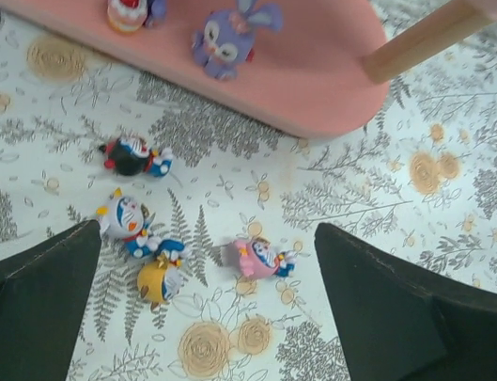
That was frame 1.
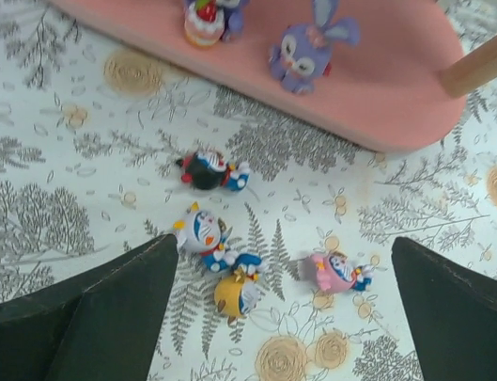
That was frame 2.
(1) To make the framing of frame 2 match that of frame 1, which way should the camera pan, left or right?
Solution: right
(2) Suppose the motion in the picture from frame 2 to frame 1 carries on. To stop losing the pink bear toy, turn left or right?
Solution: left
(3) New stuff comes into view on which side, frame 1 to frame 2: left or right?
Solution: left
